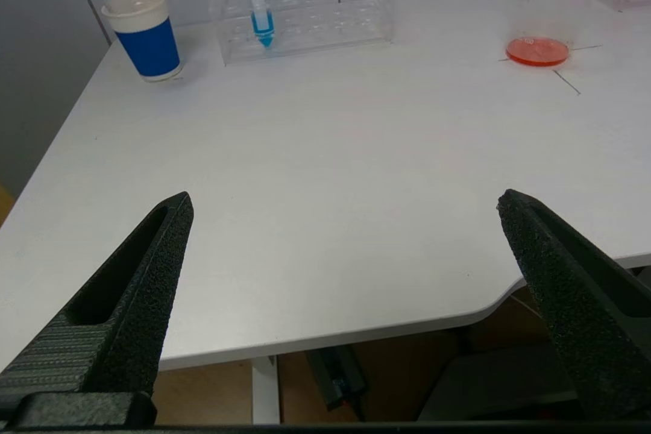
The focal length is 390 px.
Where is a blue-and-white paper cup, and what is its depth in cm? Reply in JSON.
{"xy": [158, 55], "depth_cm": 50.5}
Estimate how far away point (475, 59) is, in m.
0.49
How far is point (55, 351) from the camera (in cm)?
6.9
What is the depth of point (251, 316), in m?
0.28
